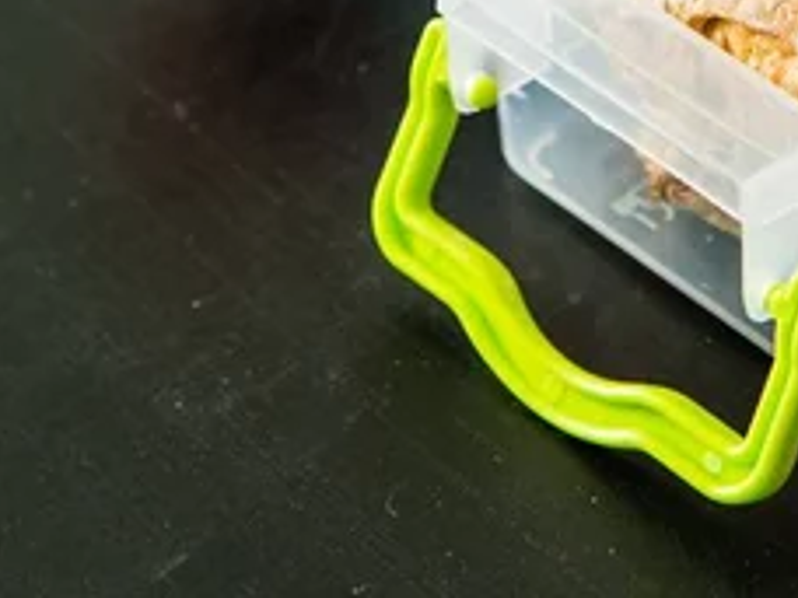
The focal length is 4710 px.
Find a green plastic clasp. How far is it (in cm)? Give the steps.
Location: (547, 365)
Edge pixels: (383, 176), (792, 463)
Size in pixels = √((792 - 383)² + (463 - 176)²) = 500 px
Physical size ≈ 8.0 cm
Distance = focal length × physical size / size in pixels = 4710 × 8.0 / 500 = 75.4 cm
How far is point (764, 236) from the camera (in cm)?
72.8
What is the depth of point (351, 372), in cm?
77.7
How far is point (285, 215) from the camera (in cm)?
81.3
